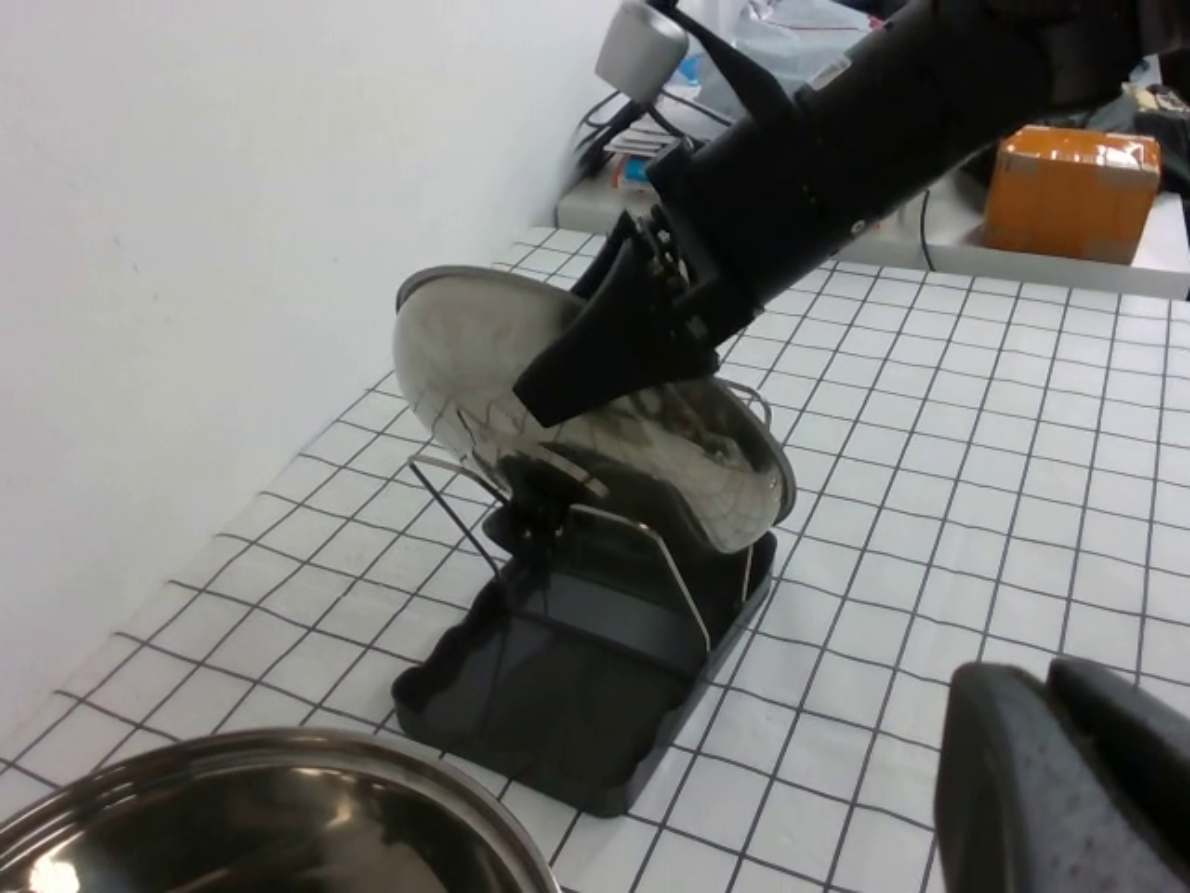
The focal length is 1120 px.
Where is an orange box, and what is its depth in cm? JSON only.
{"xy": [1075, 175], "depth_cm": 95.1}
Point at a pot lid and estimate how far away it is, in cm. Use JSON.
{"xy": [465, 365], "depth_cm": 51.1}
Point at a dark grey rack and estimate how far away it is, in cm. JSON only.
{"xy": [556, 717], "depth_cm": 59.7}
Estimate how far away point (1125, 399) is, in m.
0.838
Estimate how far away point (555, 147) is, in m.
1.132
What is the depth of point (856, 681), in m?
0.610
